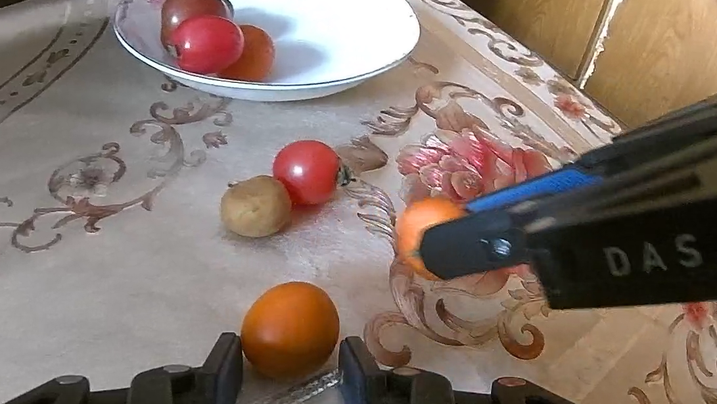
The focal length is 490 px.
Along the camera's depth axis, the white bowl located at 340,26 relative to the orange fruit located at 288,332 is farther.
the depth move for the orange fruit located at 288,332 to reach the small red tomato located at 208,44, relative to the camera, is farther
direction to move the white bowl located at 340,26 to reach the small red tomato located at 208,44, left or right: left
the on-screen vertical direction for getting the brown round fruit located at 255,207 to the small red tomato located at 208,44 is up
Seen from the camera, the offset of the white bowl located at 340,26 from the brown round fruit located at 255,207 is 47 millimeters right, 128 millimeters up and 116 millimeters forward.
Vertical direction in the photo, the orange fruit located at 288,332 to the brown round fruit located at 255,207: up.
